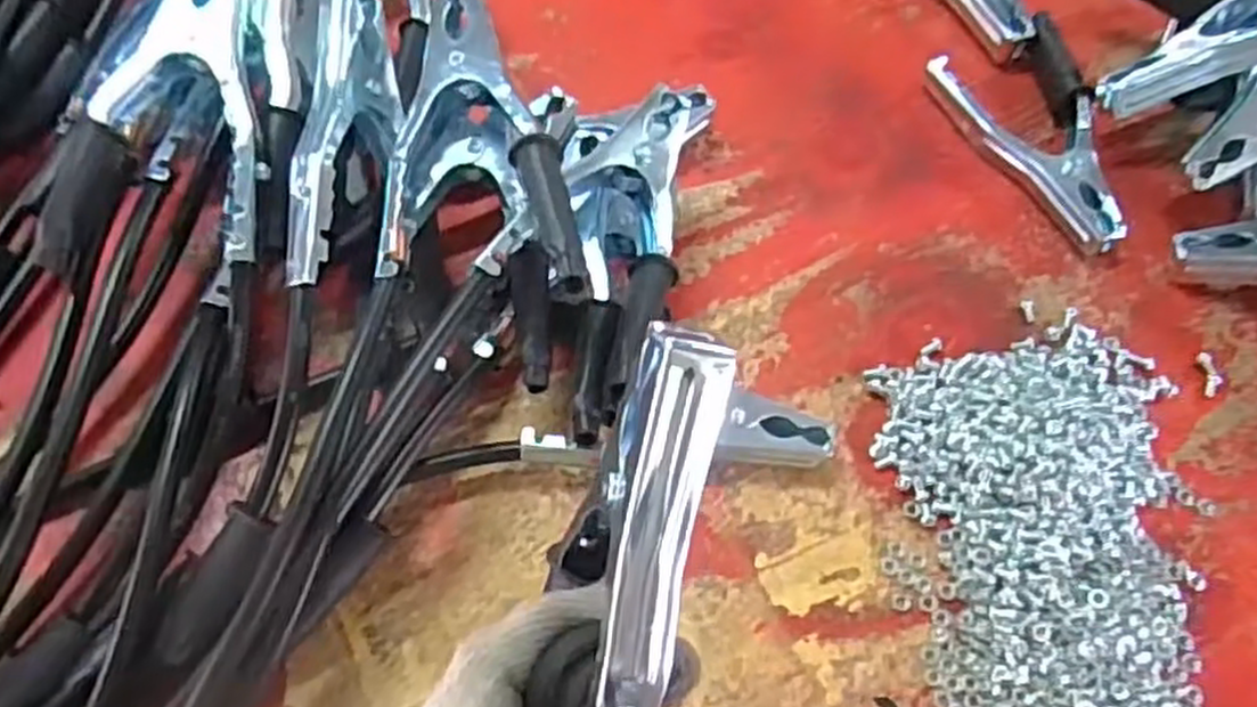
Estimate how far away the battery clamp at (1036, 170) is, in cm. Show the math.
Edges: (940, 55), (1125, 237)
True size ≈ 13.9 cm
Apparent size = √((1125 - 940)² + (237 - 55)²) = 260 px
Focal length ≈ 890 px
Depth = focal length · true size / apparent size = 890 · 13.9 / 260 = 47.6 cm
